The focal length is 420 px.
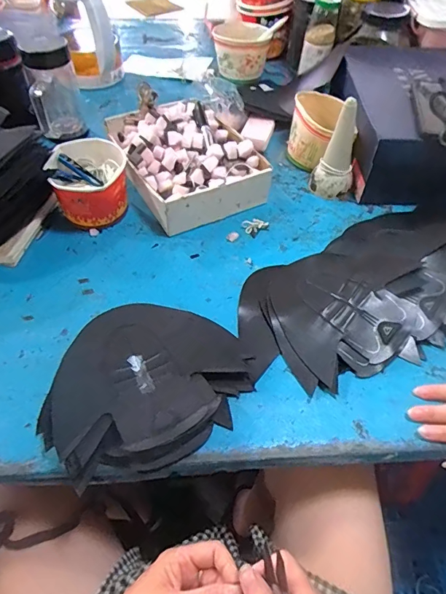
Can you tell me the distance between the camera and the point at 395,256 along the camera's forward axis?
54.0cm

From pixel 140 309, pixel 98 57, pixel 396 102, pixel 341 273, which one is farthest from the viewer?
pixel 98 57

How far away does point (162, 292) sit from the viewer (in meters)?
0.552

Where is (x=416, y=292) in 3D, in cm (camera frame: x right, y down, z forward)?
(23.8, -0.6, 51.5)

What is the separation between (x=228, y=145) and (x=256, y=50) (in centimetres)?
39.8

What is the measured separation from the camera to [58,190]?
55.6cm

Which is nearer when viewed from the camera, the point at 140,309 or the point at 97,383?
the point at 97,383

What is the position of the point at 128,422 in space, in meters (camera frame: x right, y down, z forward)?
(-0.091, 0.121, 0.404)

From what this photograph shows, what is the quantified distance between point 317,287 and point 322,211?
0.607 feet

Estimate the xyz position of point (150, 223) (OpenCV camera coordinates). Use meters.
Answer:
(-0.111, -0.112, 0.643)

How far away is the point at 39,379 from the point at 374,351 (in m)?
0.382

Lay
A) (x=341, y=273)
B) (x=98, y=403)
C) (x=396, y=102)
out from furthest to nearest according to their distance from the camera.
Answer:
(x=396, y=102) > (x=341, y=273) > (x=98, y=403)

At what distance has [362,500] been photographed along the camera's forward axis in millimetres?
490

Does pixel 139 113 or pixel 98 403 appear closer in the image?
pixel 98 403

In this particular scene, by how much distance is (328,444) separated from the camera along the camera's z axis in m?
0.429

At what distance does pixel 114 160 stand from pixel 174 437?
42.8 cm

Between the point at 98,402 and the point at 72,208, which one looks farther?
the point at 72,208

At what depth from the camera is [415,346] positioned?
0.500 m

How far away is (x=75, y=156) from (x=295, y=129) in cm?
36.3

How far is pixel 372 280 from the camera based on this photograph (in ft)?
1.725

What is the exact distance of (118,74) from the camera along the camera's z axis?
36.64 inches

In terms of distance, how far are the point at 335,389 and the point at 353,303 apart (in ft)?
0.363

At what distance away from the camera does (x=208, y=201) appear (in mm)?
607
